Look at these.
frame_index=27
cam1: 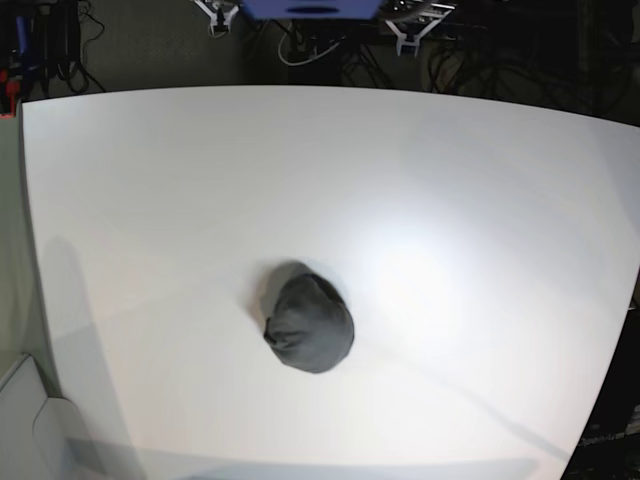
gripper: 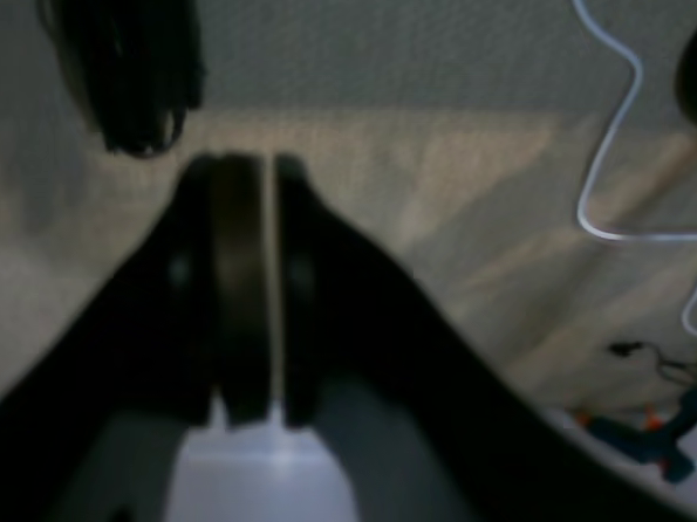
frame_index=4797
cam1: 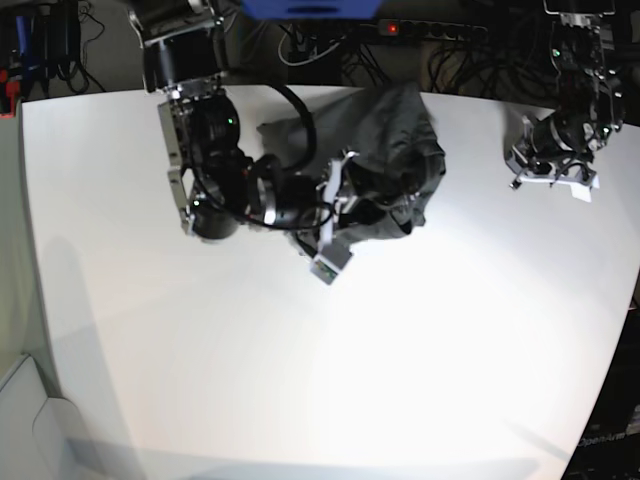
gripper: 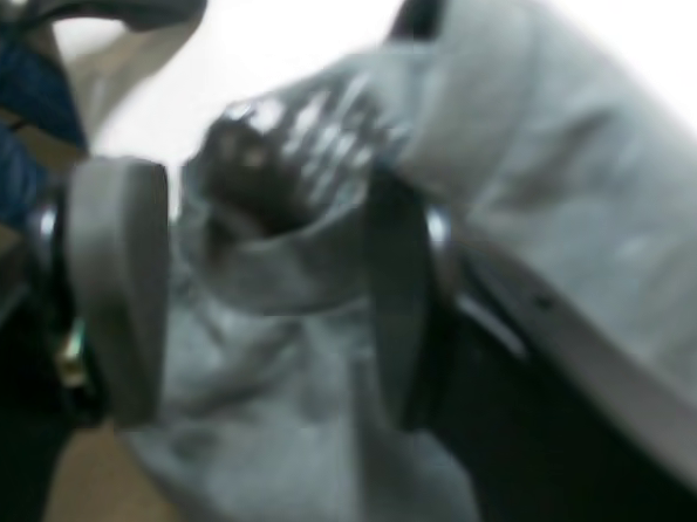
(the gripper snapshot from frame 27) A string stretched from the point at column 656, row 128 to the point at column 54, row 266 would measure 75.9 cm.
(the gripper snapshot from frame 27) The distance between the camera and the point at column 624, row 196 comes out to 83.6 cm.
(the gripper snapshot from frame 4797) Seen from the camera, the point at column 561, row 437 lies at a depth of 7.2 cm.
